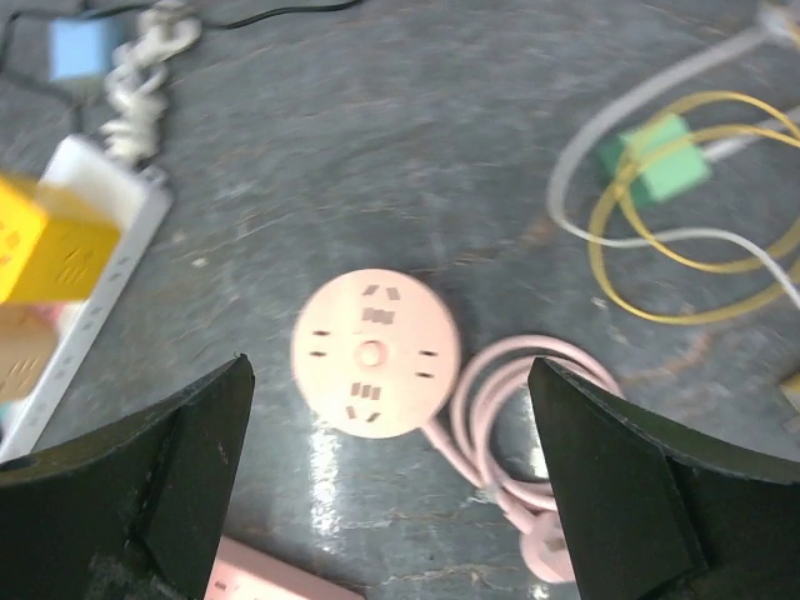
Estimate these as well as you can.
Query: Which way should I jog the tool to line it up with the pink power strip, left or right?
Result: Confirmed: left.
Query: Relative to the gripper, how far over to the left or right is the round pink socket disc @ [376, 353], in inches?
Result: Probably 0.4 inches left.
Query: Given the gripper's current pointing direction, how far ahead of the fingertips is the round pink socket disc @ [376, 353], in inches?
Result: That'd be 3.2 inches.
